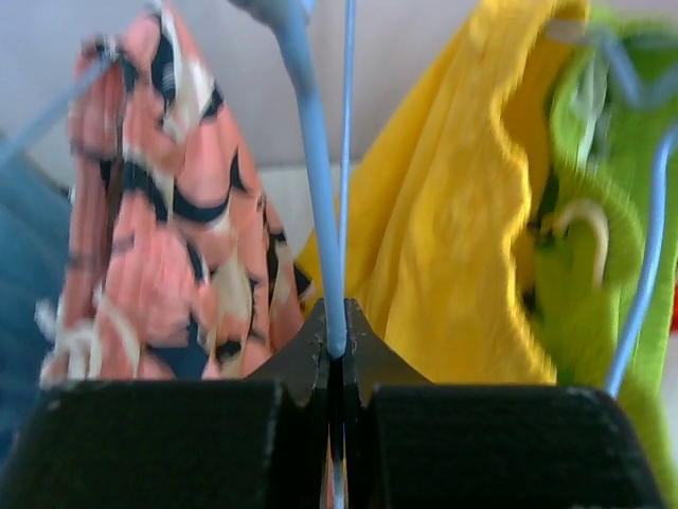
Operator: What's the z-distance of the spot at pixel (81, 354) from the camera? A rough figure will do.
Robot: 7 in
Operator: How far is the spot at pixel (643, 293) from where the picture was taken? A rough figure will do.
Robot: 7 in
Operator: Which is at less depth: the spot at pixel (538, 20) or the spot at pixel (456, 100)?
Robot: The spot at pixel (538, 20)
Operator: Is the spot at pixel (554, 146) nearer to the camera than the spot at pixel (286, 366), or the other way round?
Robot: The spot at pixel (286, 366)
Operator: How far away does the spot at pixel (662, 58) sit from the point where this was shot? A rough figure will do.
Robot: 8 in
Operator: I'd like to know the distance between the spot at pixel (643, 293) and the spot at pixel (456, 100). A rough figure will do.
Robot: 7 in
